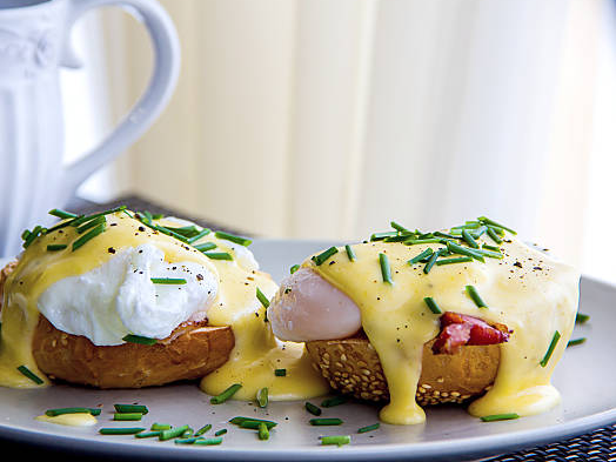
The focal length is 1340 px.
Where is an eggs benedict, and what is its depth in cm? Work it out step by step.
Position in the image: (433, 319)
Edge pixels: (268, 312), (571, 326)
Apparent size = sqrt((571 - 268)^2 + (326 - 312)^2) = 303 px
Actual size ≈ 9.5 cm
Distance = focal length * actual size / apparent size = 1340 * 9.5 / 303 = 42.0 cm
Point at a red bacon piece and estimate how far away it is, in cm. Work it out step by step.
Position in the image: (467, 333)
Edge pixels: (439, 334), (509, 330)
Apparent size = sqrt((509 - 439)^2 + (334 - 330)^2) = 70 px
Actual size ≈ 2.1 cm
Distance = focal length * actual size / apparent size = 1340 * 2.1 / 70 = 40.2 cm
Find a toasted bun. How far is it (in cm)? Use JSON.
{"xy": [127, 356], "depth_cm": 43.5}
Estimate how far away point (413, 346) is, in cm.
41.4
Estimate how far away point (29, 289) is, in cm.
43.7
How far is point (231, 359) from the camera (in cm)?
44.7
